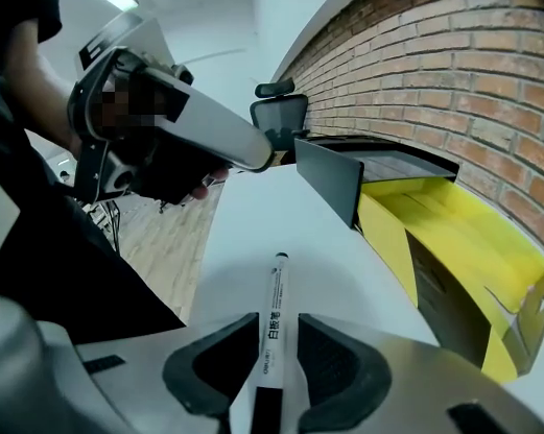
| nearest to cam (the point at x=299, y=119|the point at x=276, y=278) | The point at x=276, y=278 |
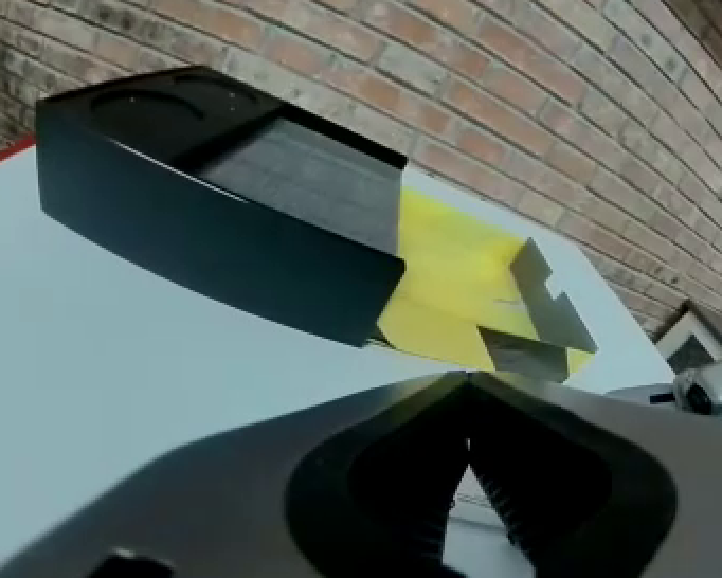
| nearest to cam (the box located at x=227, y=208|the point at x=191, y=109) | The box located at x=227, y=208 |
